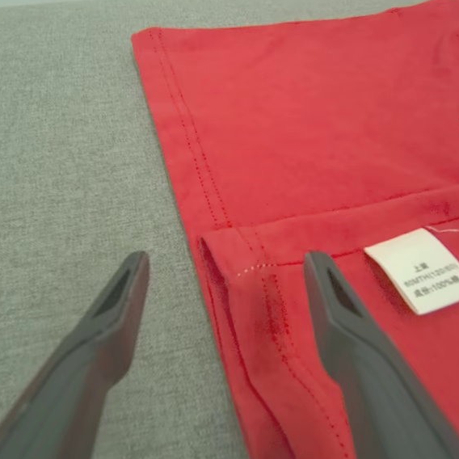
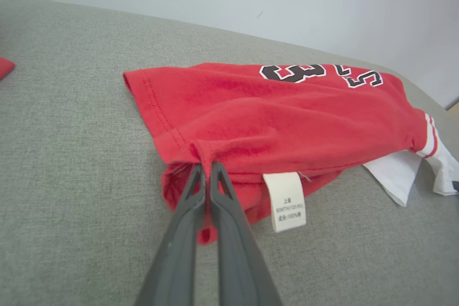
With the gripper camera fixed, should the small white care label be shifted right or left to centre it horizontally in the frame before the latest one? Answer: Left
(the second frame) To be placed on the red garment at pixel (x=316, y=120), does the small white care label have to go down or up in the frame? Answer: Up
